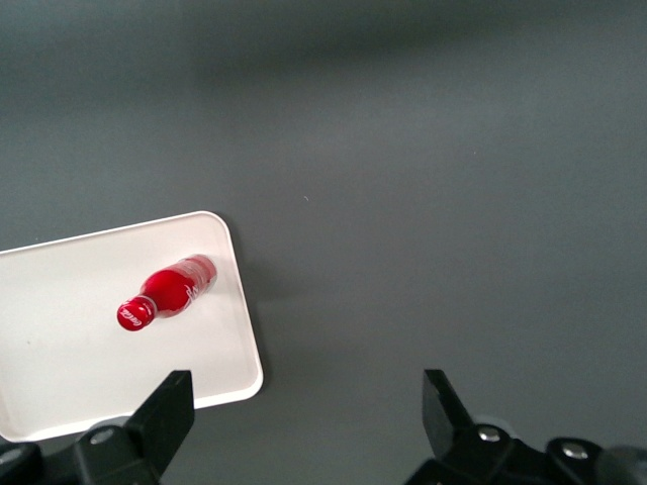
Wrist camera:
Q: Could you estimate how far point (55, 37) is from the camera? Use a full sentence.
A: Relative to the camera, point (55, 37) sits at a depth of 18.6 inches.
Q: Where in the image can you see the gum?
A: I can't spot any gum.
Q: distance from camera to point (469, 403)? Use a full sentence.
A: In camera coordinates, point (469, 403) has a depth of 21.8 inches.
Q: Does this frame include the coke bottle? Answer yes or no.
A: yes
